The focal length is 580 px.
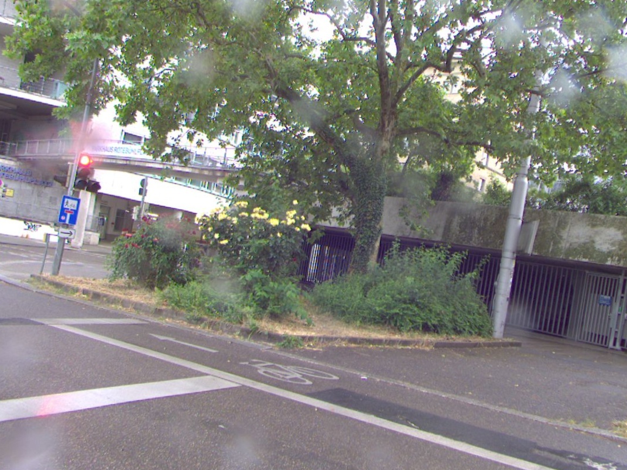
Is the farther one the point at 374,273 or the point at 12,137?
the point at 12,137

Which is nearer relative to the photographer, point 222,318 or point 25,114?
point 222,318

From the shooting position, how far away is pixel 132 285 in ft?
49.8

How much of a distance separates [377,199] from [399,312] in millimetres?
4634

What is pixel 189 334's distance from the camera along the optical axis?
967 cm

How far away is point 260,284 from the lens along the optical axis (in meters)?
11.0

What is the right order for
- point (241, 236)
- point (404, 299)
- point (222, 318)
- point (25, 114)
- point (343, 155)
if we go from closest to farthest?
1. point (222, 318)
2. point (241, 236)
3. point (404, 299)
4. point (343, 155)
5. point (25, 114)

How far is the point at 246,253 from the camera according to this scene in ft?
36.9

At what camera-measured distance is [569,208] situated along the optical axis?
1904cm

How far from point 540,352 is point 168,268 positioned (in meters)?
9.21

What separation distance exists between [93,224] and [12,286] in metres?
29.7

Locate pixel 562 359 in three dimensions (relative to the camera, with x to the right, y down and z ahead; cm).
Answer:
(590, 283, 1312)

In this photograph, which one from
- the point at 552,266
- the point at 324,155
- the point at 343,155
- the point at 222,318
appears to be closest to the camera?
the point at 222,318

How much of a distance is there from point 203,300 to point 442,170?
1489cm

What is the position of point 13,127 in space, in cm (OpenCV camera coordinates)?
(-2329, -806, 4795)

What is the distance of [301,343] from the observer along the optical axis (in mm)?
9629

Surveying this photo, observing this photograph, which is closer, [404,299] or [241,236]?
[241,236]

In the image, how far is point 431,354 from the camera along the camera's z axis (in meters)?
10.9

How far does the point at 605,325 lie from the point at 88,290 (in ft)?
50.6

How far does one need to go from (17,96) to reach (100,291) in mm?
30726

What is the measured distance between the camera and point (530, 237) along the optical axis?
46.9 ft

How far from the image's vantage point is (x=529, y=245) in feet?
47.0

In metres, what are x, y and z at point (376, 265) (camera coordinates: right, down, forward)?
(1.79, 0.83, 16.01)
